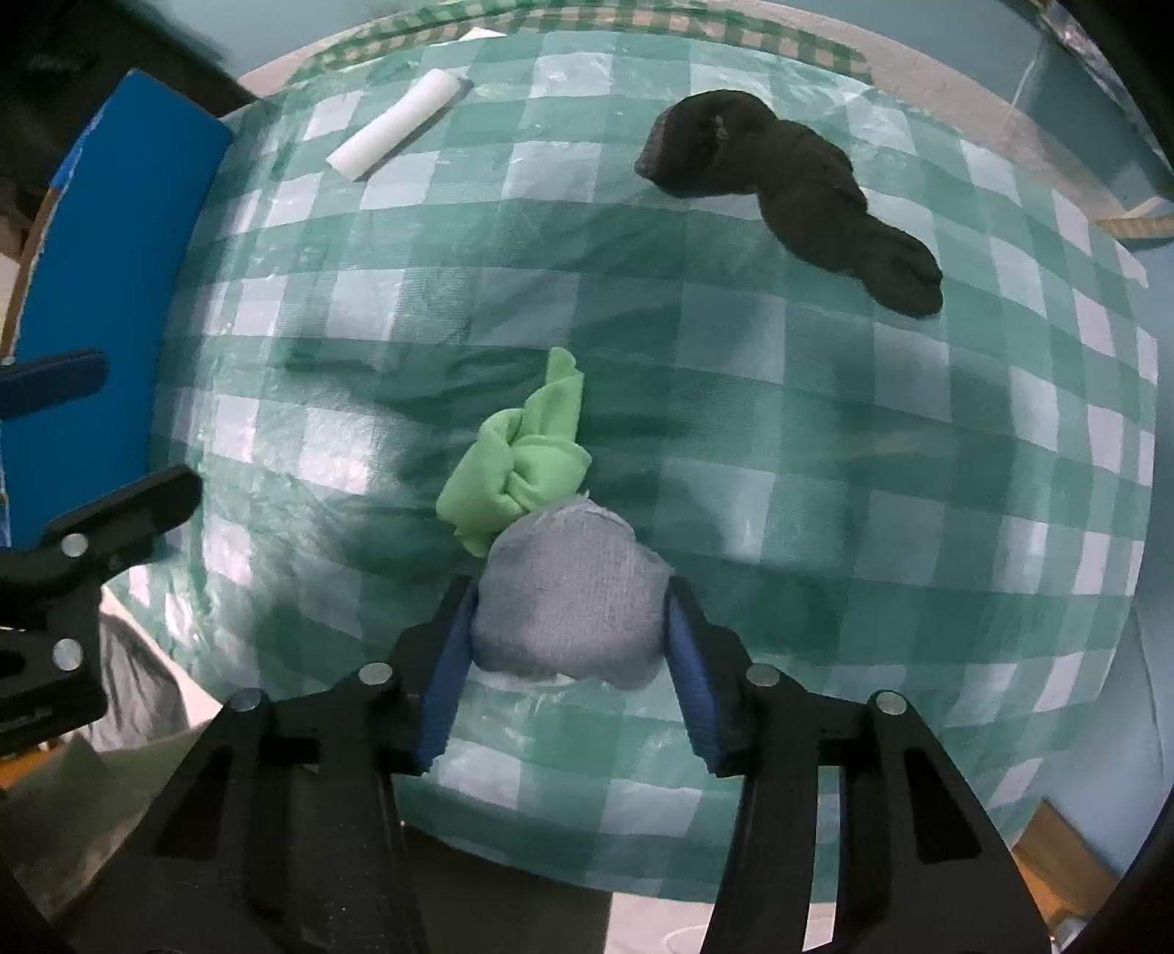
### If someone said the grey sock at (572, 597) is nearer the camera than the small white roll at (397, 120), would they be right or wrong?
right

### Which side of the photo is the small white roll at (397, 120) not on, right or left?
right

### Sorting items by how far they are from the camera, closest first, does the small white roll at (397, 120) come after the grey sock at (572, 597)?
yes

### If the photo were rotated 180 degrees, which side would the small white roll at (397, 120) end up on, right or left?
right

